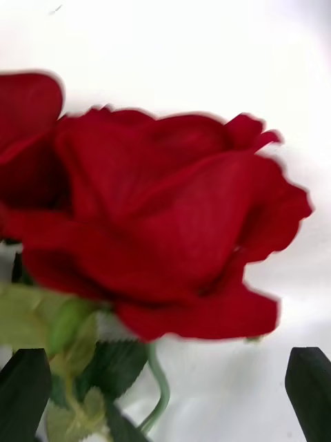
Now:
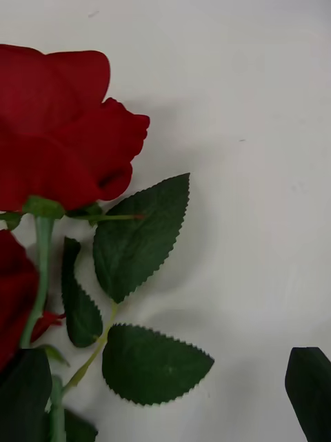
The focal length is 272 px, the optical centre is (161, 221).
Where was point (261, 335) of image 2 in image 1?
[213, 373]
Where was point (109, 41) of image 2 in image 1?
[71, 46]
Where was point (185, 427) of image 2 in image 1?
out of view
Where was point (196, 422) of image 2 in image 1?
out of view
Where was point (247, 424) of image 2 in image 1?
out of view
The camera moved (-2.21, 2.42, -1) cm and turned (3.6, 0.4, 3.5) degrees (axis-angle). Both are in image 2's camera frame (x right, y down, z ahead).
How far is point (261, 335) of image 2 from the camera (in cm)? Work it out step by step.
Same point in image 1: (213, 373)
Lens distortion: small
With the camera's turn undone = (213, 373) rotated by (-3.6, -0.4, -3.5) degrees = (223, 392)
Shift in y = 392 - 335 = 57 px
Pixels from centre = 392 - 221 = 171 px
Depth = (focal length * move down - pixels from centre * move ahead) / shift = (272 * 2.42 - 171 * (-1)) / 57 = (658.24 - (-171)) / 57 = 829.24 / 57 = 14.5 cm
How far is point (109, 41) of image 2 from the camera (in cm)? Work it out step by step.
Same point in image 1: (71, 46)
Lens distortion: too large to triangulate
Estimated depth: about 14.7 cm
